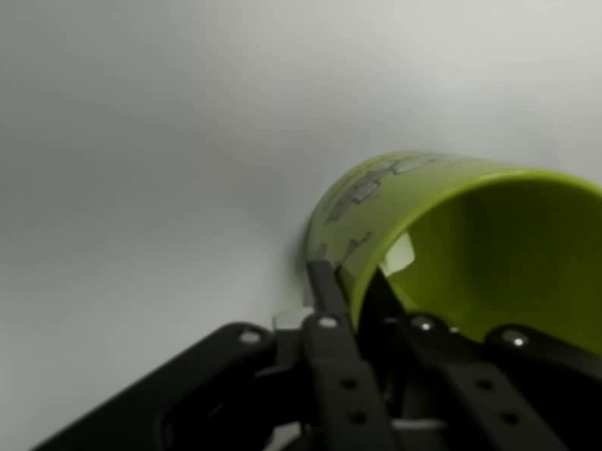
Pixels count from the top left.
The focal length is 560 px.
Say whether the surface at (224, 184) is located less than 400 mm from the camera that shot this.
Yes.
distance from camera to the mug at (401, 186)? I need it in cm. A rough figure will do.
Its depth is about 17 cm.
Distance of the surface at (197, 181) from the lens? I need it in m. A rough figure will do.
0.23 m.
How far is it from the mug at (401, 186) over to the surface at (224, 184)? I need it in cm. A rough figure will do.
approx 8 cm
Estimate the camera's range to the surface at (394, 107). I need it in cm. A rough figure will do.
Roughly 23 cm from the viewpoint.
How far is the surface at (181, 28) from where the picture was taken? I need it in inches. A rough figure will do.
Maybe 9 in.
